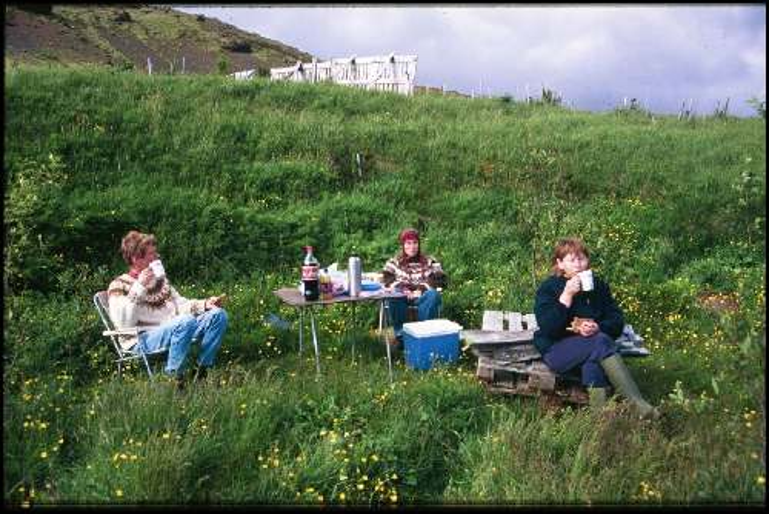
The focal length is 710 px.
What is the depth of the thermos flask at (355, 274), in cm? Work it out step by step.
Edge pixels: (354, 256), (354, 297)
Actual size ≈ 36.2 cm
Size in pixels = 297 - 256 = 41 px
Depth = focal length · actual size / size in pixels = 710 · 36.2 / 41 = 626.9 cm
